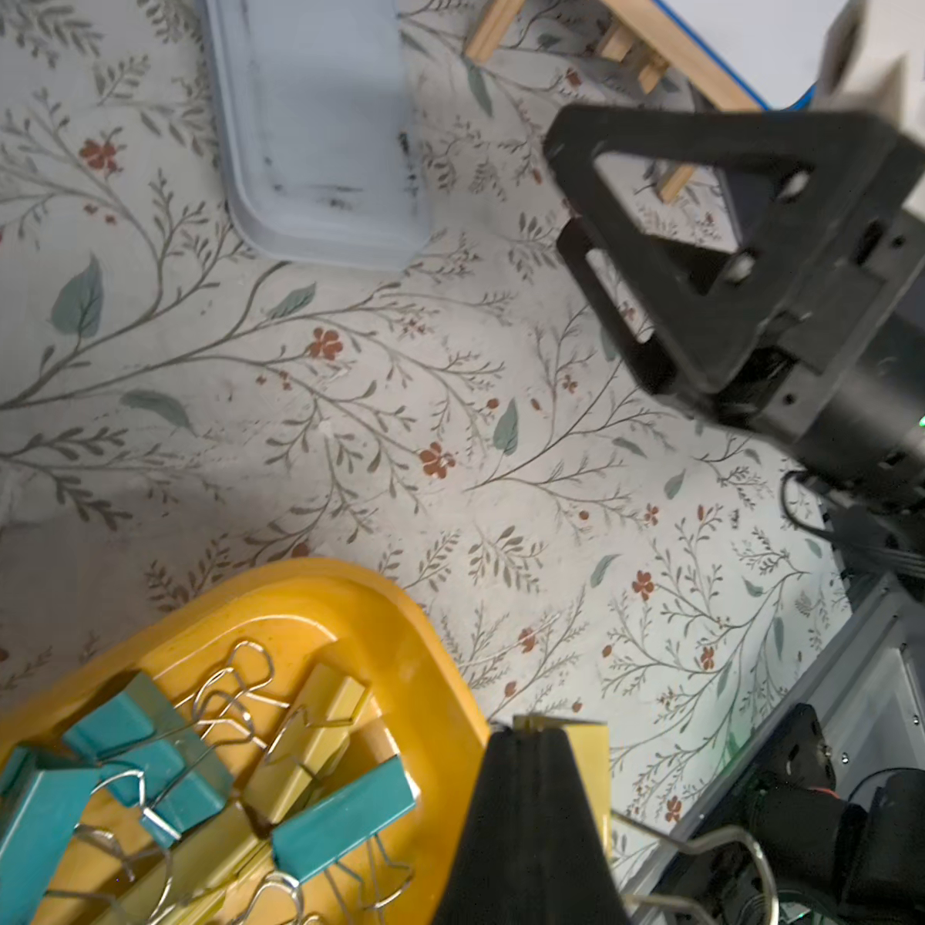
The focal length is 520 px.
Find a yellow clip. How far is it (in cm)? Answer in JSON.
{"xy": [307, 746], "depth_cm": 19.8}
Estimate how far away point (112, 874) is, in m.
0.174
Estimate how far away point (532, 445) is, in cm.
31.0
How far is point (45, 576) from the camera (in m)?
0.179
